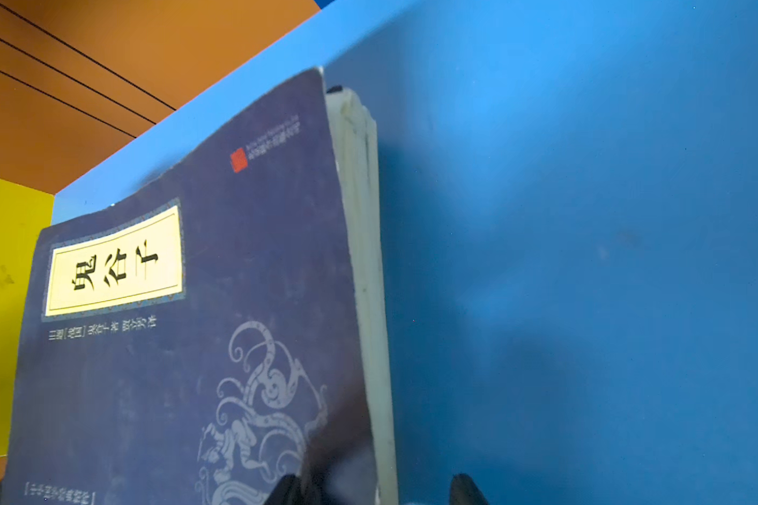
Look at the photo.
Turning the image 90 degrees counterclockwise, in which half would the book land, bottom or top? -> bottom
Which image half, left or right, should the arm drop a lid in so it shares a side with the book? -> left
